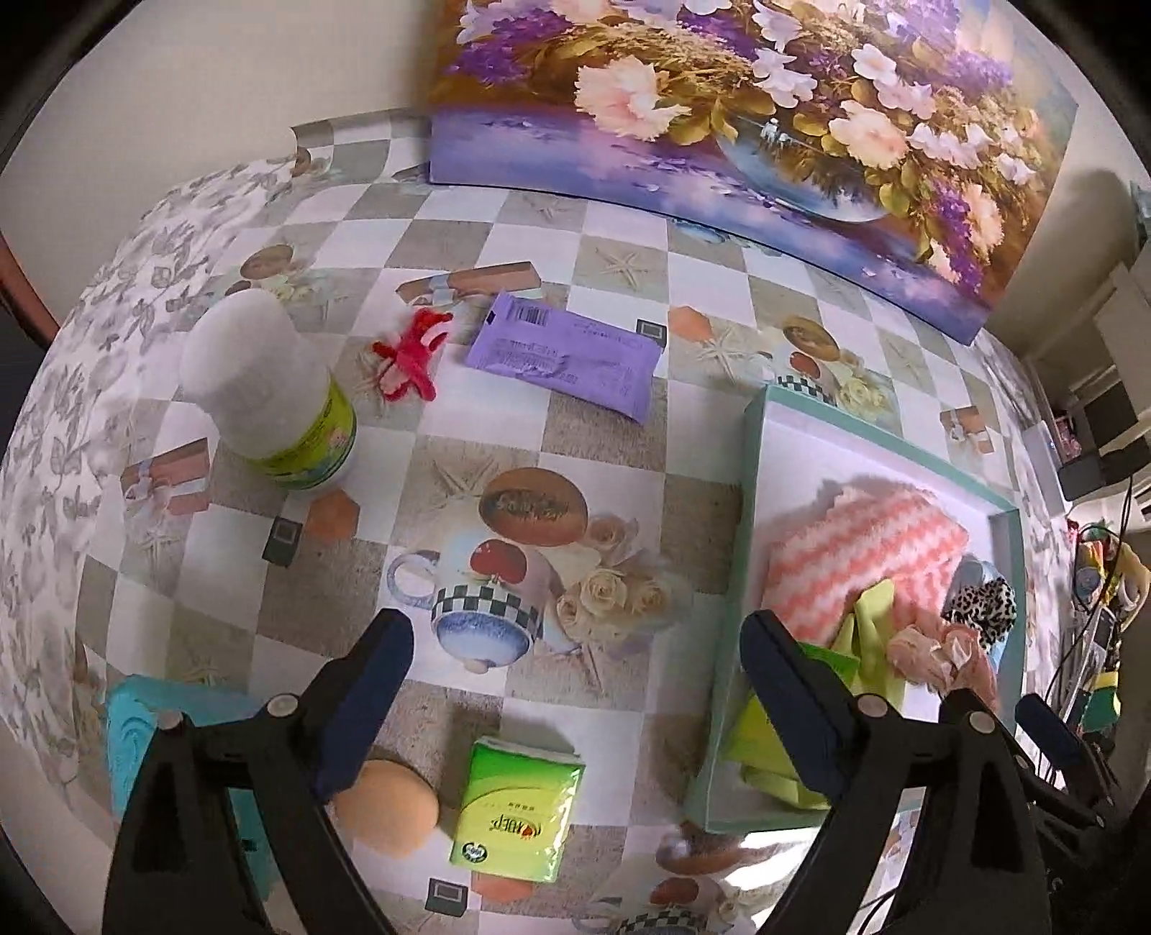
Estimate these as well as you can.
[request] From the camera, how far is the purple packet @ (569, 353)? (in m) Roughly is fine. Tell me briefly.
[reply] From the lens, the purple packet @ (569, 353) is about 0.23 m away.
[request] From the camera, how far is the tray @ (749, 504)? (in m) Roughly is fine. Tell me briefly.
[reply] From the lens, the tray @ (749, 504) is about 0.21 m away.
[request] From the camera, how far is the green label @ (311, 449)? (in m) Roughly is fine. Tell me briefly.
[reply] From the lens, the green label @ (311, 449) is about 0.17 m away.
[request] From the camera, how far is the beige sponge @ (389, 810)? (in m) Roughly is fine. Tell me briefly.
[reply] From the lens, the beige sponge @ (389, 810) is about 0.15 m away.
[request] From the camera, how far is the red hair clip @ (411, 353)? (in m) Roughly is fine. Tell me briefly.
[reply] From the lens, the red hair clip @ (411, 353) is about 0.21 m away.
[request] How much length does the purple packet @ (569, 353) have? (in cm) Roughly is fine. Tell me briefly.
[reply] The estimate for the length of the purple packet @ (569, 353) is 10 cm.
